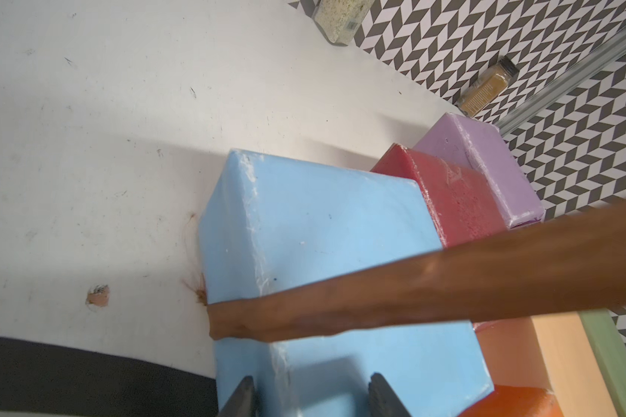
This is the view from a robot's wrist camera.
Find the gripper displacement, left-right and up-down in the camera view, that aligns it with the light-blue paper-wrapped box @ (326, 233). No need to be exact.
right by 2cm / up by 3cm
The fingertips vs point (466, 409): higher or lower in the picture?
higher
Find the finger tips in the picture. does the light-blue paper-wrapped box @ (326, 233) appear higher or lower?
higher
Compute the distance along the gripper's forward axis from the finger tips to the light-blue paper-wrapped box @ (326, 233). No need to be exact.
4cm
